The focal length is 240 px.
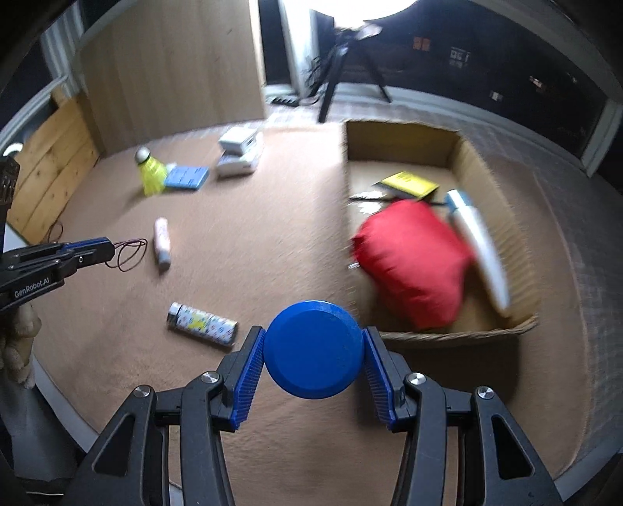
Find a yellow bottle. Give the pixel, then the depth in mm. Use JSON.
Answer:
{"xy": [151, 174], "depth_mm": 306}

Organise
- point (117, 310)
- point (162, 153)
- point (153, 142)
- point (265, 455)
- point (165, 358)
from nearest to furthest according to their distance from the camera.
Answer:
point (265, 455) < point (165, 358) < point (117, 310) < point (162, 153) < point (153, 142)

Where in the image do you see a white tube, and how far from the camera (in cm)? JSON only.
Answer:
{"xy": [478, 249], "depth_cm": 18.1}

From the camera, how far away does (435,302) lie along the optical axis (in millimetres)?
149

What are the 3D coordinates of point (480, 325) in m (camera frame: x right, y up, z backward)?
(0.157, -0.053, -0.182)

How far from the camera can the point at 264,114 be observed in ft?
1.293

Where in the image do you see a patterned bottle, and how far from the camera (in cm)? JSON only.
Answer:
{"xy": [203, 323], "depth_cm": 20.7}

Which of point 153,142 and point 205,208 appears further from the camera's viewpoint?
point 153,142

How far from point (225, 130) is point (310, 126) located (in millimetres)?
178

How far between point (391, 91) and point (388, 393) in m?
0.578

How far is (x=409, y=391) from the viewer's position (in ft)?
0.236

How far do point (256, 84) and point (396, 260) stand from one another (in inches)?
16.49

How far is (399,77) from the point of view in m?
0.388

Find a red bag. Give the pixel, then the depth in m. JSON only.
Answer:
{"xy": [412, 261], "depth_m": 0.159}

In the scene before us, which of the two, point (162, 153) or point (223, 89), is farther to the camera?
point (162, 153)

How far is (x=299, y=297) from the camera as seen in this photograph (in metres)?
0.223

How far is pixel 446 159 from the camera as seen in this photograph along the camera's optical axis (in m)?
0.277

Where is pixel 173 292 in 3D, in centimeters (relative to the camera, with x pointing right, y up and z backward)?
(-15.6, -2.6, -23.8)

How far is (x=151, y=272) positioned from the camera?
25.5 centimetres

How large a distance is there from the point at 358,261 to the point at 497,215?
0.174 m

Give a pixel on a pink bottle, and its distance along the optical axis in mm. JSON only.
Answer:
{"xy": [161, 242], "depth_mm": 251}

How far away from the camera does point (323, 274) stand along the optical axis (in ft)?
0.759

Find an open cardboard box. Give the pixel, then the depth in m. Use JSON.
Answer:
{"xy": [405, 140], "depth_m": 0.266}
